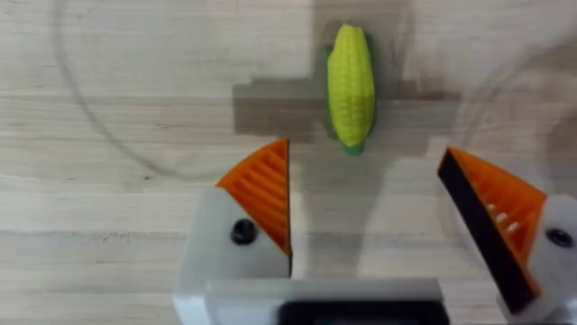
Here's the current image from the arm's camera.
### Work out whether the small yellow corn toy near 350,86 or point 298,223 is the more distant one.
point 298,223

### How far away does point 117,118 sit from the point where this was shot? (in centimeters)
26.7

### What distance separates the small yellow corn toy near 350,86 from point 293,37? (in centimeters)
6.0

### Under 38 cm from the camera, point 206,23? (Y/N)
Y.

